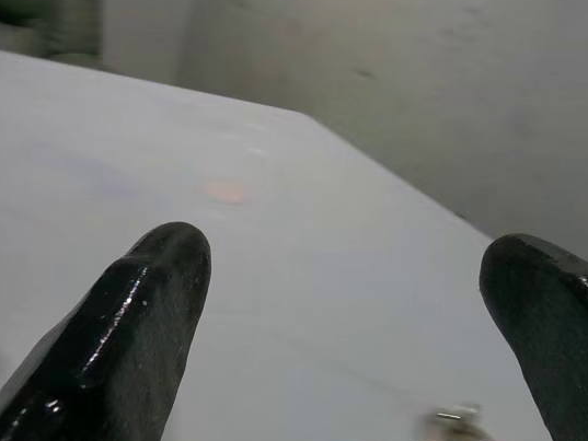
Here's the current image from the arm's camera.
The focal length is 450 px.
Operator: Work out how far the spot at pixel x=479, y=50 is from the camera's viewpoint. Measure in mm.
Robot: Approx. 900 millimeters
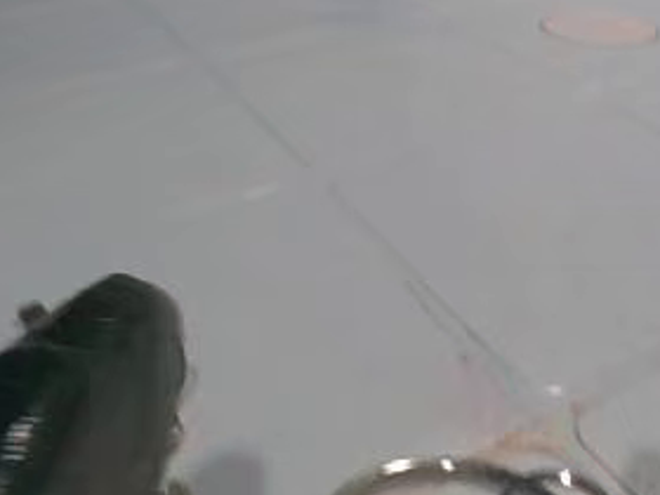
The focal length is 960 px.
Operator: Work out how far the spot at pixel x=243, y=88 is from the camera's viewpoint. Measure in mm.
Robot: Approx. 326 millimeters
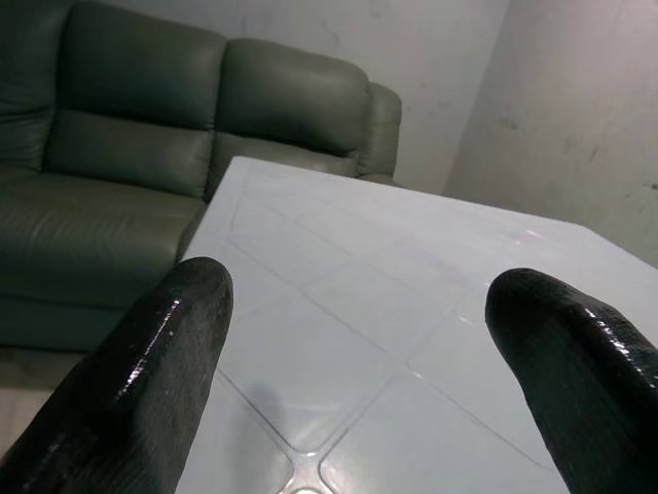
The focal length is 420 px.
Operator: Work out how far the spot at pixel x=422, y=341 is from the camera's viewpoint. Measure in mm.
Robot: Approx. 341 millimeters
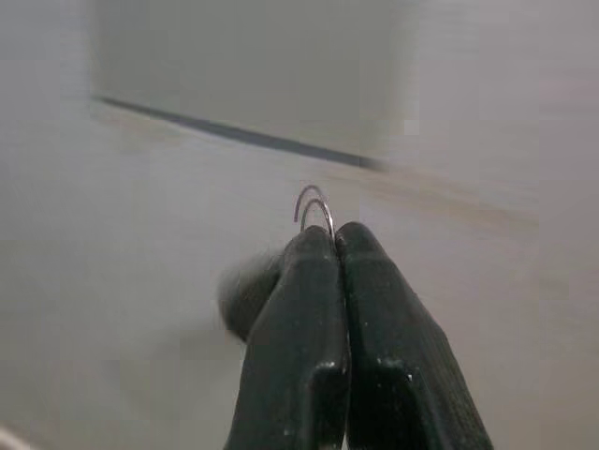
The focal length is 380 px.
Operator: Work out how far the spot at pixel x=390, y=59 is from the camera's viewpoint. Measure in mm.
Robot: Approx. 272 millimeters
